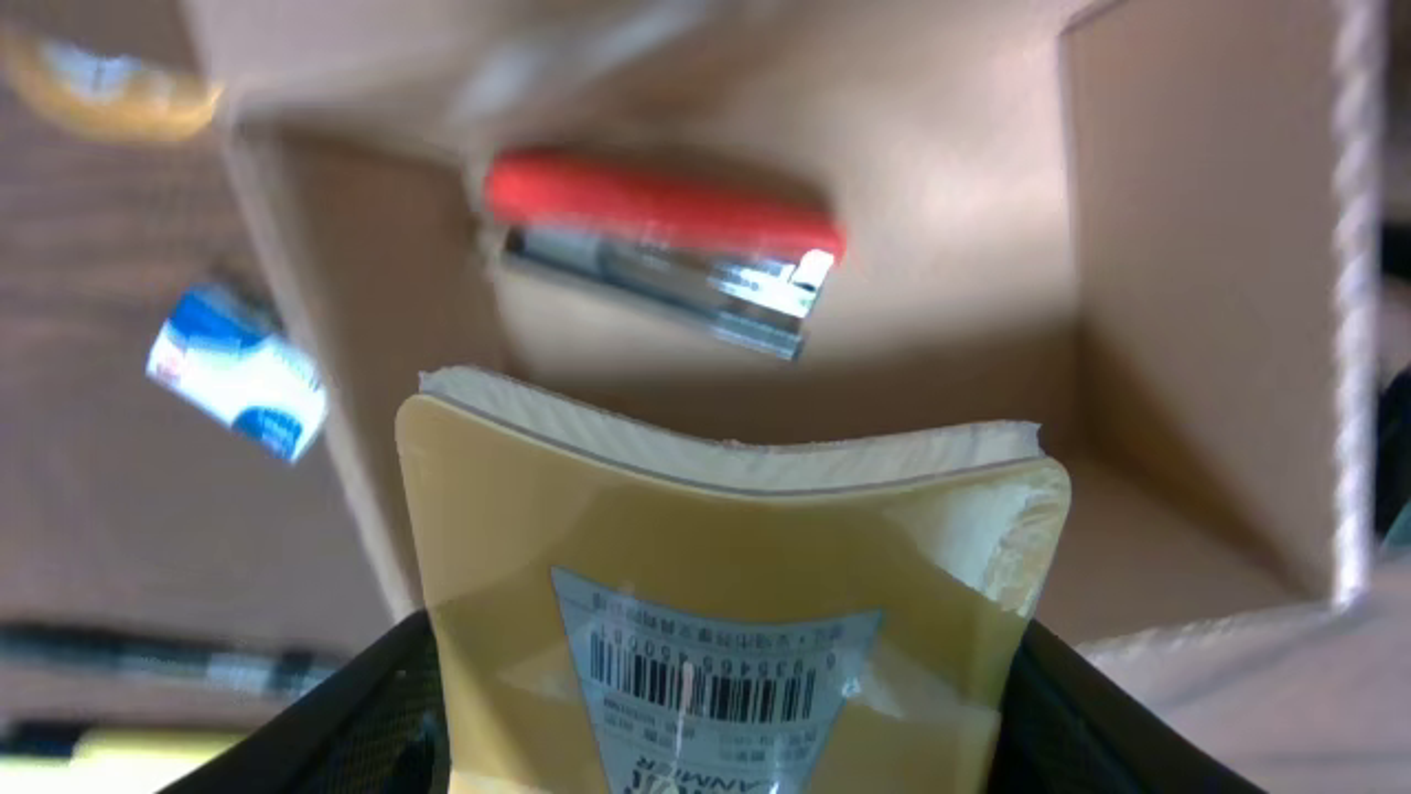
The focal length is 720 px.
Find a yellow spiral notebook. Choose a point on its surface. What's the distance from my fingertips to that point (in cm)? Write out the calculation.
Where the fingertips would meet: pixel (704, 651), depth ≈ 9.5 cm
Yellow spiral notebook: pixel (733, 614), depth ≈ 6.9 cm
Ahead = object depth − fingertip depth = 6.9 − 9.5 = -2.6 cm
Right of the fingertips ≈ 0.3 cm
Down from the fingertips ≈ -1.3 cm
Distance = √(ahead² + right² + down²) = √((-2.6)² + 0.3² + (-1.3)²) = 2.9 cm
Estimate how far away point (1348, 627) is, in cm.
25.0
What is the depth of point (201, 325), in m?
0.217
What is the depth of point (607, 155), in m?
0.215
